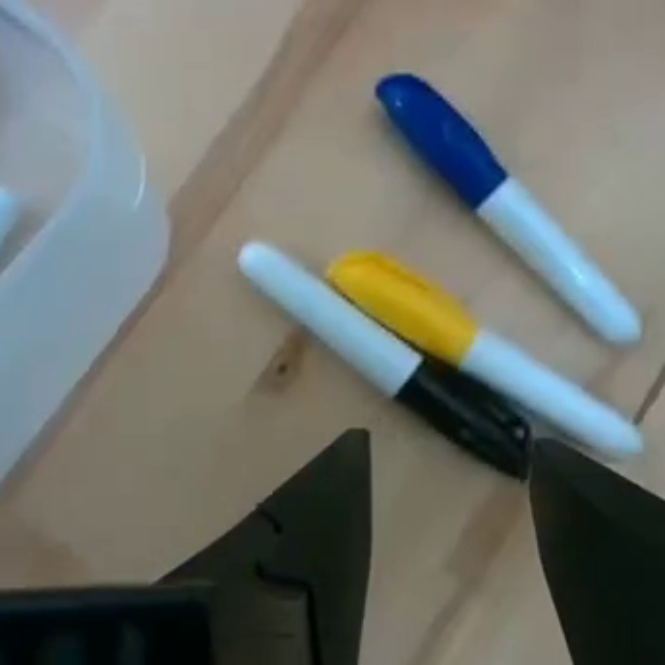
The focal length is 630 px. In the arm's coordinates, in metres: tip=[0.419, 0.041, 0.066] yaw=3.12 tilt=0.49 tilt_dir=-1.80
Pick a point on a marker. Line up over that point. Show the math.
Marker: pixel (441, 136)
Where the gripper would land: (424, 454)
Gap right in the picture: about 0.002 m
Gap up in the picture: about 0.075 m
Picture right, in the arm's axes = (cos(yaw), sin(yaw)) = (cos(3.12), sin(3.12)) = (-1.000, 0.022)
Picture up, in the arm's axes = (-sin(yaw), cos(yaw)) = (-0.022, -1.000)
Move = gap right * picture right + gap up * picture up = 0.002 * (-1.000, 0.022) + 0.075 * (-0.022, -1.000) = (-0.004, -0.075) m
Goal = tip + move = (0.419, 0.041) + (-0.004, -0.075) = (0.415, -0.034) m
Distance to move = sqrt((-0.004)^2 + (-0.075)^2) = 0.075 m
Lined up before moving (within 0.02 m)? 0.075 >= 0.02, so no
